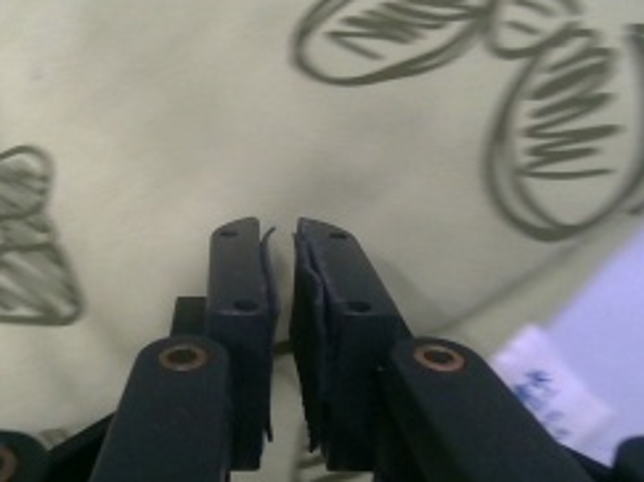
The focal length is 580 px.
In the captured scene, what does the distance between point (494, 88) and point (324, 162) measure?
41mm

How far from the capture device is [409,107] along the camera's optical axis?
136mm

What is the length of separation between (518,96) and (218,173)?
0.069 metres

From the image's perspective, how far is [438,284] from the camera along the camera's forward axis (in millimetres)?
126

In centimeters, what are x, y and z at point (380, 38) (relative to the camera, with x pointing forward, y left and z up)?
(13.9, -1.3, 4.7)

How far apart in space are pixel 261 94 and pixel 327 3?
0.028 meters

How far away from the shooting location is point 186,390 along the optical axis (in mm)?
63

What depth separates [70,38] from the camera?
118 millimetres

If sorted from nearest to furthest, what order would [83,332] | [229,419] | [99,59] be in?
[229,419]
[83,332]
[99,59]

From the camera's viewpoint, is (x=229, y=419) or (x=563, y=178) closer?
(x=229, y=419)

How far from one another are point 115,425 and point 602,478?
0.050 meters

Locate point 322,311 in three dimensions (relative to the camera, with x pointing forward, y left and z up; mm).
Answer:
(81, 0, -10)

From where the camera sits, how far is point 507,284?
126mm

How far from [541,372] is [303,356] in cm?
6.3

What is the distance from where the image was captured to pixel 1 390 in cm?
9.1

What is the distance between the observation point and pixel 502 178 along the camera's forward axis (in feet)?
0.434

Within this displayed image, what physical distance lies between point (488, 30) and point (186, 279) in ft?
0.292

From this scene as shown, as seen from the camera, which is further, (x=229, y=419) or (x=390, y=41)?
(x=390, y=41)

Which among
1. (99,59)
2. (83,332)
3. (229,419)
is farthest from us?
(99,59)

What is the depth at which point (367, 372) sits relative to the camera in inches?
3.03

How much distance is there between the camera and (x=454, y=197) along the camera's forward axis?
0.429ft

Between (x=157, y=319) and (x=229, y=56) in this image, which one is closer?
(x=157, y=319)

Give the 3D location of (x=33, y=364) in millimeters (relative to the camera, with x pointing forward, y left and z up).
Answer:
(92, 50, -21)
